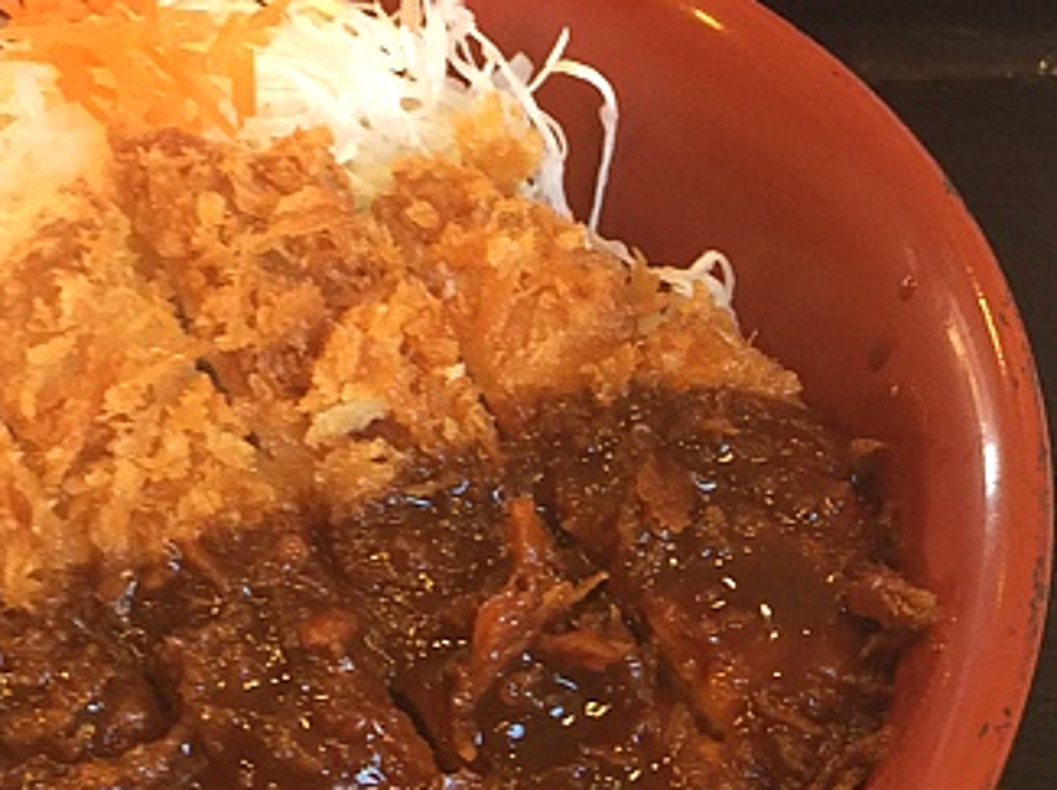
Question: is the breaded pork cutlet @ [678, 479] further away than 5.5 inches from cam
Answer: yes

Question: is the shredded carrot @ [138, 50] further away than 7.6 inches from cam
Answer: yes

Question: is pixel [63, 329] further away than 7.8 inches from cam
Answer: yes

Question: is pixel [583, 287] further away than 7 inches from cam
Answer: yes

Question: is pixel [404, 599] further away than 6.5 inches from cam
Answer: yes

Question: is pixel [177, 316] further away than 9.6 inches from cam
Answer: yes

